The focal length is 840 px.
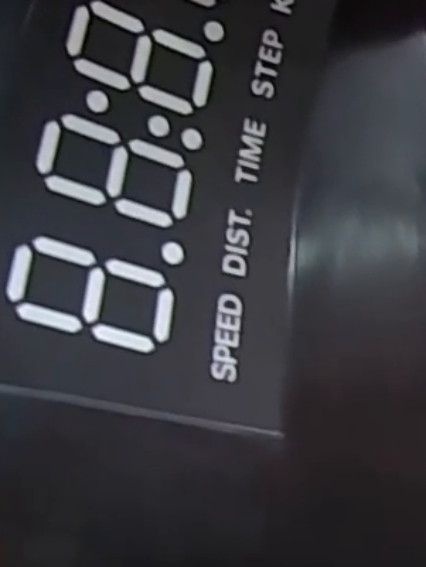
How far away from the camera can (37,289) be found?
12.1 centimetres

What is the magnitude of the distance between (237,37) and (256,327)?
4.8 cm

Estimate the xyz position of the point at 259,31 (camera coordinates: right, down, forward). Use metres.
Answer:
(0.008, -0.043, 0.138)

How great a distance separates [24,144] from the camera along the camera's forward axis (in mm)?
124

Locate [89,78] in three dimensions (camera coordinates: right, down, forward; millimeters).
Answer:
(-19, -32, 128)

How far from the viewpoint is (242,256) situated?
0.13 meters

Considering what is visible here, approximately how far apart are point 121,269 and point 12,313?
0.057 ft

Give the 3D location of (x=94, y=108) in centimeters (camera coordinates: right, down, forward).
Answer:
(-1.9, -2.7, 12.8)

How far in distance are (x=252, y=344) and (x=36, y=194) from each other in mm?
40

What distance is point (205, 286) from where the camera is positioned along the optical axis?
131 mm

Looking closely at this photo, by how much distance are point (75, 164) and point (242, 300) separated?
33 millimetres

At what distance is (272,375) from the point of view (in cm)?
13.2

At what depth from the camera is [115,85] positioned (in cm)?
13.0

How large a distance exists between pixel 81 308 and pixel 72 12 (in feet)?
0.15

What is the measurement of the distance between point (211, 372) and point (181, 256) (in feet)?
0.06

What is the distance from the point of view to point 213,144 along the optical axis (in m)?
0.14

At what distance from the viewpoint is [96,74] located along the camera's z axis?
5.05 inches

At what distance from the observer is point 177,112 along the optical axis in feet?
0.44
